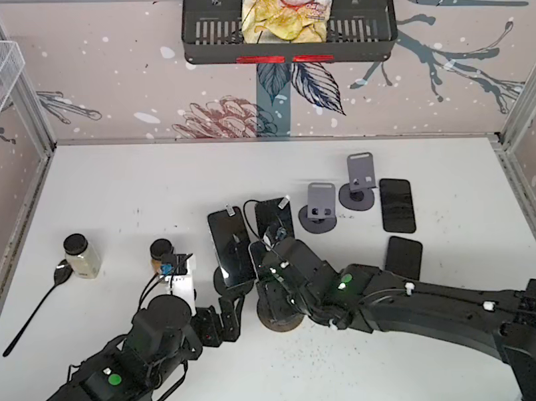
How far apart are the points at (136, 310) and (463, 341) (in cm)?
37.8
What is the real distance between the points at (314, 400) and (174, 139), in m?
0.731
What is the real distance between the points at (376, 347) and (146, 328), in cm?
49.2
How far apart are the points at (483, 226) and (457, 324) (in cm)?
61.3
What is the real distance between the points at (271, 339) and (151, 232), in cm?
35.4
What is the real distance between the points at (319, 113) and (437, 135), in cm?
32.6
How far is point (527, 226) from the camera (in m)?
1.070
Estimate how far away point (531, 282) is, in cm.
50.2
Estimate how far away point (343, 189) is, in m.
1.129
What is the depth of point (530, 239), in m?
1.050
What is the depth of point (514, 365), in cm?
45.8
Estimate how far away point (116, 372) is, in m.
0.603
